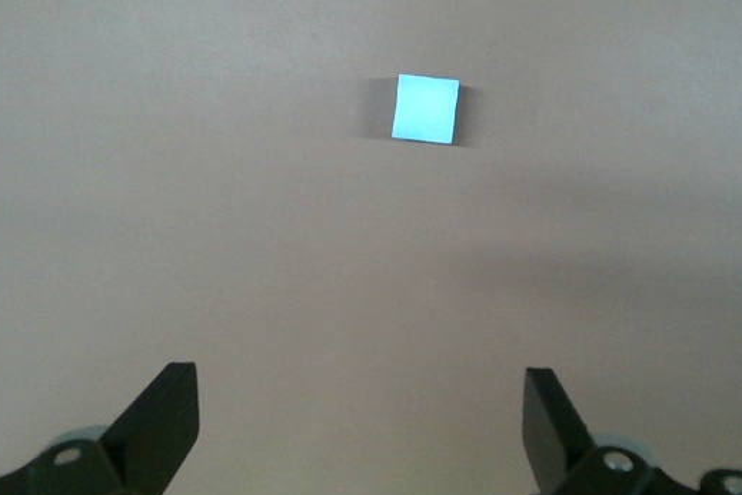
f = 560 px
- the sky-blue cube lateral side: Right
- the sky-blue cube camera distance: 53.8 cm
